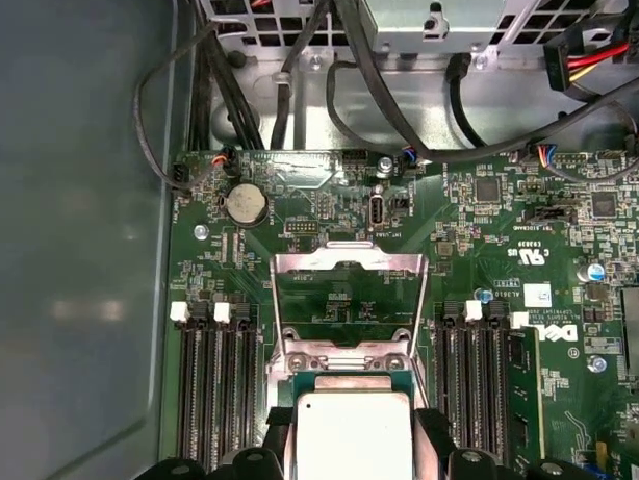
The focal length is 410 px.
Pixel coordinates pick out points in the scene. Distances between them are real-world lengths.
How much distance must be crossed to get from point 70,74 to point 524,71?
0.739 ft

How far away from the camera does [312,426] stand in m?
0.146

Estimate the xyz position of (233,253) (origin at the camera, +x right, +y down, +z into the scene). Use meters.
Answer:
(-0.044, 0.007, 0.210)

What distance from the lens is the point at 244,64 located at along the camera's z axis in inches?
9.55

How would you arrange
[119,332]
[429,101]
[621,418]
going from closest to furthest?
1. [119,332]
2. [621,418]
3. [429,101]

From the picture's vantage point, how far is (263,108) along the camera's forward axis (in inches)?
9.45

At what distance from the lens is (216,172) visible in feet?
0.712

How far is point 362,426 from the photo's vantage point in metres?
0.146

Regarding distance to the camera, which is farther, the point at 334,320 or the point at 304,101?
the point at 304,101

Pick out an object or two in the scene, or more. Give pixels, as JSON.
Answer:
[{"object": "cpu cover", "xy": [349, 260]}]

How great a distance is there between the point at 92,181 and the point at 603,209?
0.232 meters

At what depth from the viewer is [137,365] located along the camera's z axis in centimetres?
18.4

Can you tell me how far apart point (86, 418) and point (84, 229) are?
0.221ft

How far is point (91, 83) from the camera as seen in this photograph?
0.491 feet

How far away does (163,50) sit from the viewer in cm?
20.9

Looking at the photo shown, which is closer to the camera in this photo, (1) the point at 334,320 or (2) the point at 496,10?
(2) the point at 496,10

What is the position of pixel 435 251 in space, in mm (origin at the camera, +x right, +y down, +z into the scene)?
(58, 6, 206)

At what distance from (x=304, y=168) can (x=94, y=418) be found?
5.65 inches
